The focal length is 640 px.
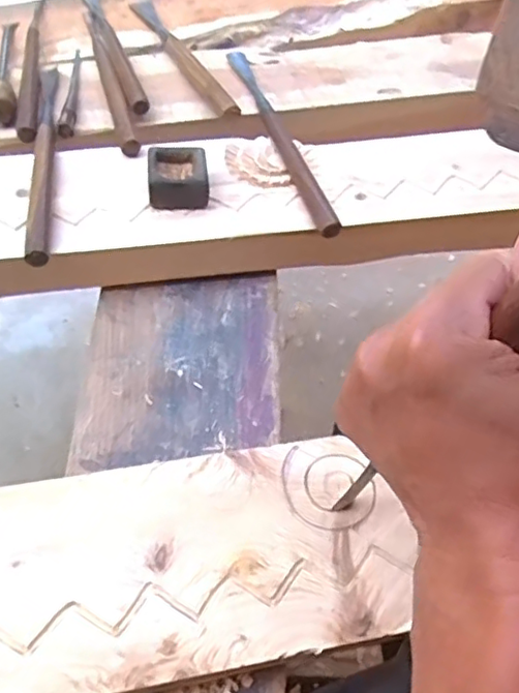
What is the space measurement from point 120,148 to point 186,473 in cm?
30.6

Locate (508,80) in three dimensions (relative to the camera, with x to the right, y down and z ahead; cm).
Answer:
(6.3, -6.7, 16.4)

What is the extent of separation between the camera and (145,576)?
0.348 meters

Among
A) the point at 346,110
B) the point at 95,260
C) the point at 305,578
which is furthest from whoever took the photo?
the point at 346,110

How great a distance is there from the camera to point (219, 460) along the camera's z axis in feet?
1.290

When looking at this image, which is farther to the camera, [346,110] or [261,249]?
[346,110]

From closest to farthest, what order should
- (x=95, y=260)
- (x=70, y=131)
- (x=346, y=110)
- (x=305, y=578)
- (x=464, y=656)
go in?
(x=464, y=656) → (x=305, y=578) → (x=95, y=260) → (x=70, y=131) → (x=346, y=110)

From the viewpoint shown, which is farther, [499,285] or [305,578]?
[305,578]

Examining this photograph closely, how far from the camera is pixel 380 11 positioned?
761 millimetres

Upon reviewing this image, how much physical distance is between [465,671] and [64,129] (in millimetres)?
506

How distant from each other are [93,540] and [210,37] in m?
0.564

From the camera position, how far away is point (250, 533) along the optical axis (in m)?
0.370

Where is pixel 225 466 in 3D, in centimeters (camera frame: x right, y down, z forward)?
(-2.1, 7.3, 39.0)

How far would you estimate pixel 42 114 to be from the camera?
56.9 centimetres

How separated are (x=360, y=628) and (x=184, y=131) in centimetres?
43.2

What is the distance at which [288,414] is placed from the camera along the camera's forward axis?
113.7 centimetres

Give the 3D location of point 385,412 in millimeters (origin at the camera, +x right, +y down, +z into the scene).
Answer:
(47, 25, 241)

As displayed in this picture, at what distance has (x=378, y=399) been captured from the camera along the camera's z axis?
0.788ft

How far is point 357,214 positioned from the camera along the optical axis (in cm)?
53.5

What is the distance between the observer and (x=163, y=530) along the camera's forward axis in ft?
1.194

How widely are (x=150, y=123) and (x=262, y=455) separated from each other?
1.087ft

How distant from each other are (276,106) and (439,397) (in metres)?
0.467
